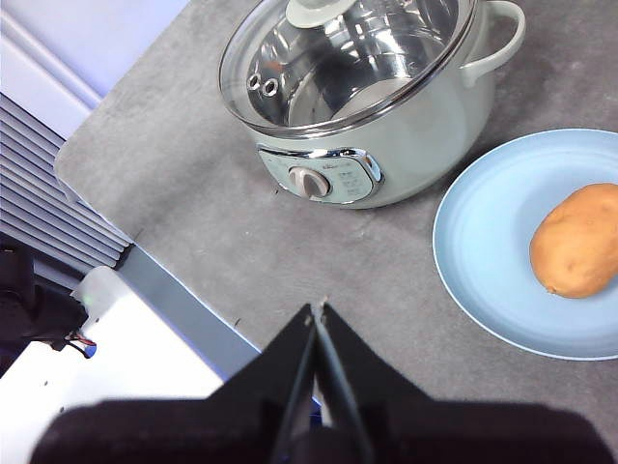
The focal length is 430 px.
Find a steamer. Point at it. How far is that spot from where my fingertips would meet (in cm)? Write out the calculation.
Where the fingertips would meet: at (316, 314), depth ≈ 13.4 cm
Steamer: at (368, 127), depth ≈ 33.9 cm
Forward = object depth - fingertip depth = 33.9 - 13.4 = 20.5 cm
Right of the fingertips ≈ 4.0 cm
Down from the fingertips ≈ -10.7 cm
Straight-line distance = √(forward² + right² + down²) = √(20.5² + 4.0² + (-10.7)²) = 23.5 cm
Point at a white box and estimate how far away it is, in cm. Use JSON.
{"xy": [105, 359], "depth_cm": 51.1}
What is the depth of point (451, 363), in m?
0.36
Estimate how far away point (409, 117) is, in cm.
34.2
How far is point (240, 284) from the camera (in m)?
0.48
